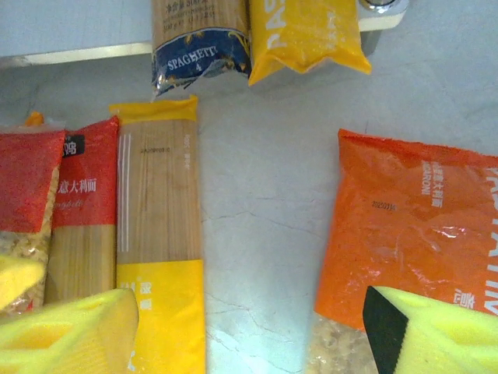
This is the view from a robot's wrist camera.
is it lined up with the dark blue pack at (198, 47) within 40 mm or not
nope
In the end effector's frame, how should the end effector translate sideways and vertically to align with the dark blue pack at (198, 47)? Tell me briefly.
Shift 35 mm to the left and 67 mm up.
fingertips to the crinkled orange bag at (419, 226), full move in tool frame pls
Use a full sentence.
Move 118 mm to the right, 43 mm down and 108 mm forward.
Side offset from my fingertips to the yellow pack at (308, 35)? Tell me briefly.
Maybe 38 mm to the right.
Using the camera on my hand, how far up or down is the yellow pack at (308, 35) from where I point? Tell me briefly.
Jog 74 mm up.
